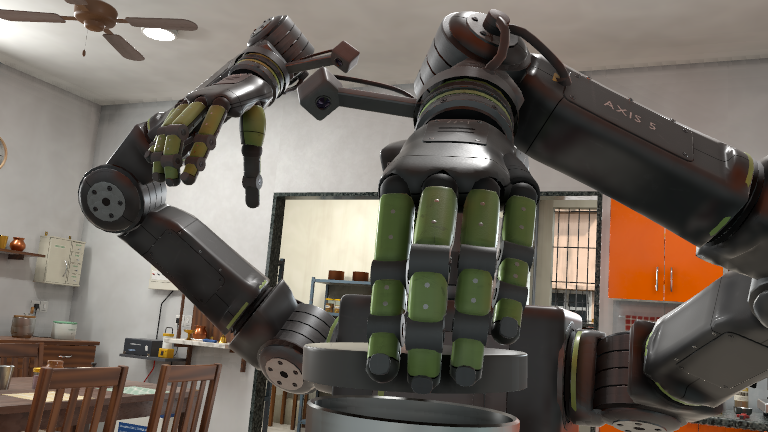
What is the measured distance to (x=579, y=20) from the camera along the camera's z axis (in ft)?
12.426

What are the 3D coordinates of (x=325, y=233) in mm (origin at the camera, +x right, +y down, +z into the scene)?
(-678, 203, 7987)

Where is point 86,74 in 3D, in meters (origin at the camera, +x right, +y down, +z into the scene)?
(-2.306, -1.097, 5.342)

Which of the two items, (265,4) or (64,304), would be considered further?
(64,304)

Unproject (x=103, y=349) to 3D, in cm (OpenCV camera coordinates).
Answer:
(-229.1, 109.0, 562.9)

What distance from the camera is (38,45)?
481.6 cm

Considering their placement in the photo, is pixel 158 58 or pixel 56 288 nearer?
pixel 158 58

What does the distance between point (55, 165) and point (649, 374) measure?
230.86 inches

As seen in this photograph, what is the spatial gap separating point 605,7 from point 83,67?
3769 millimetres

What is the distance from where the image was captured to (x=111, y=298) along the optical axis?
5693 millimetres

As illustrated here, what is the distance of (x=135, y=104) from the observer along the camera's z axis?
5979 millimetres

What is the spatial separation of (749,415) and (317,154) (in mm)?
3238

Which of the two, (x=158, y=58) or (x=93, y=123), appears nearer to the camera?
(x=158, y=58)

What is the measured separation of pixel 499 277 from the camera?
30.0 cm

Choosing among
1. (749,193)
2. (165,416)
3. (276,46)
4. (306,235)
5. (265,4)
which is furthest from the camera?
(306,235)

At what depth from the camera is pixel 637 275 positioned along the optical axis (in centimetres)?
381.9

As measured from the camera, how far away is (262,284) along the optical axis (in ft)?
3.039

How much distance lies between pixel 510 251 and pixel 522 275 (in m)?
0.012

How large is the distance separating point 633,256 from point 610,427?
0.950 metres

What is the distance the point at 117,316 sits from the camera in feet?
18.483

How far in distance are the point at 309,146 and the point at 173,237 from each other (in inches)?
171.31

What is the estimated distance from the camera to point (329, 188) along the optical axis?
5.070 meters

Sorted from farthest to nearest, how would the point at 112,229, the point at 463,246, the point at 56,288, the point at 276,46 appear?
1. the point at 56,288
2. the point at 112,229
3. the point at 276,46
4. the point at 463,246
